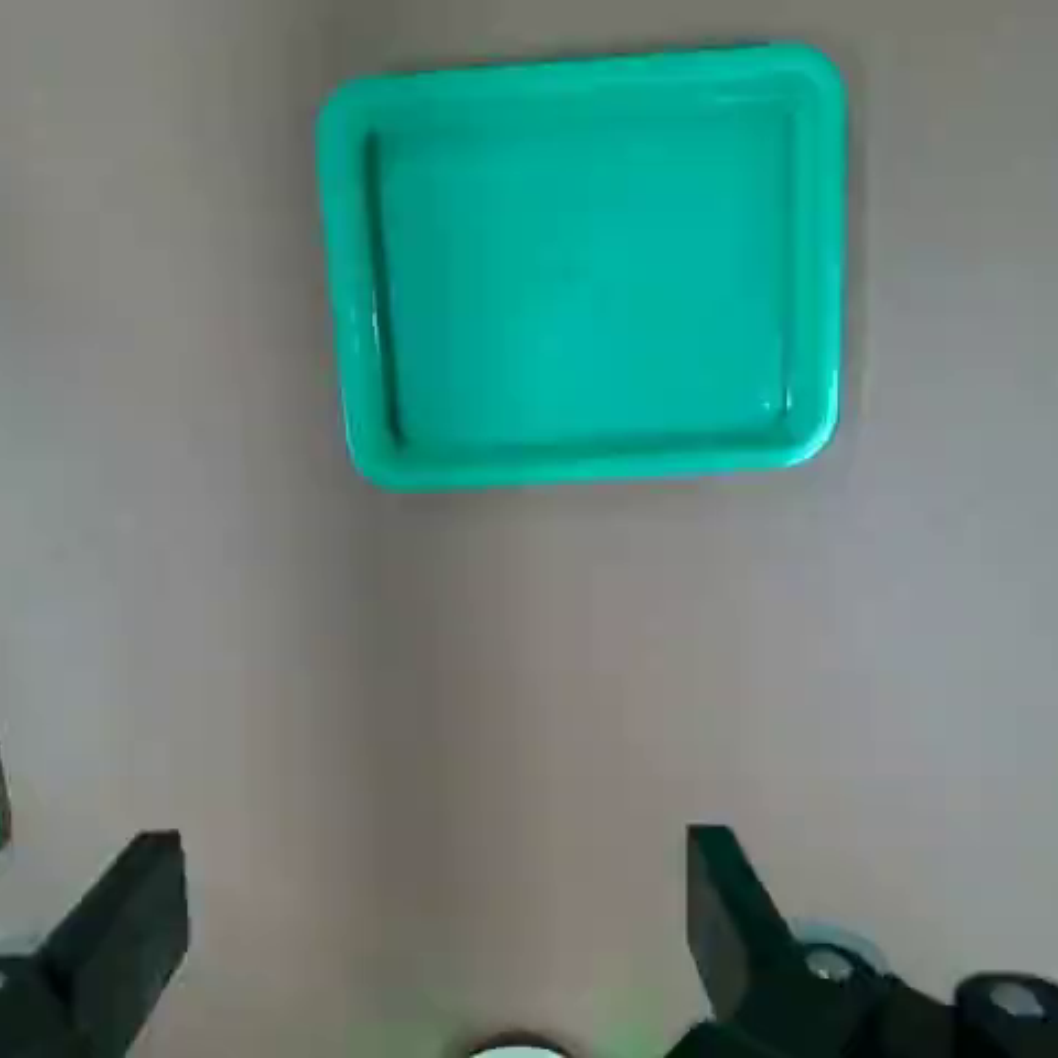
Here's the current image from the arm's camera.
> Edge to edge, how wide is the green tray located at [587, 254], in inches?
13.2 inches
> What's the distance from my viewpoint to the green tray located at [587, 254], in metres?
0.580 metres
